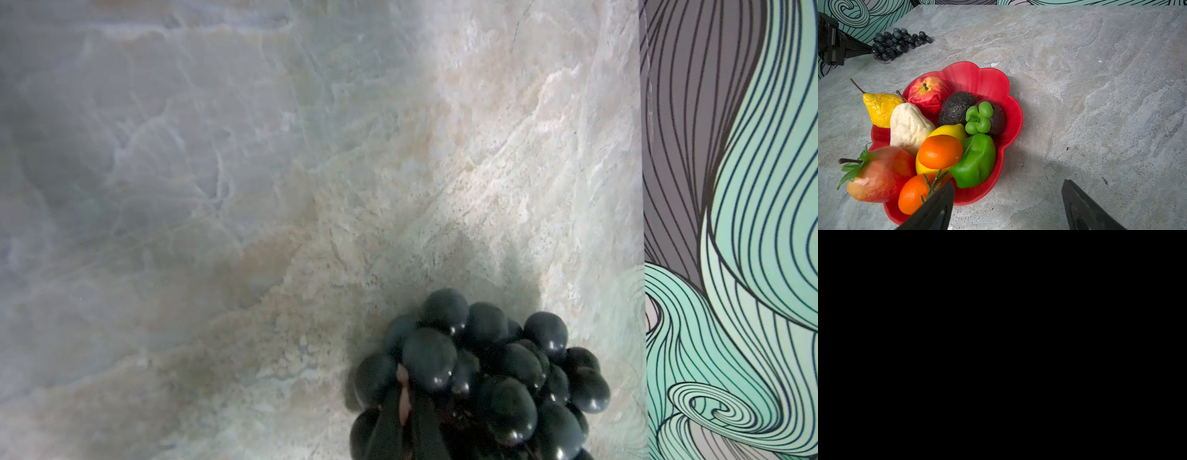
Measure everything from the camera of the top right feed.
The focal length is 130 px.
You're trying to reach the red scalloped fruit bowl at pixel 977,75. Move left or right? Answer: Should be left.
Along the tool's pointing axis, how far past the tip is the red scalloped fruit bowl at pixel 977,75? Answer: I'd say 20.6 cm.
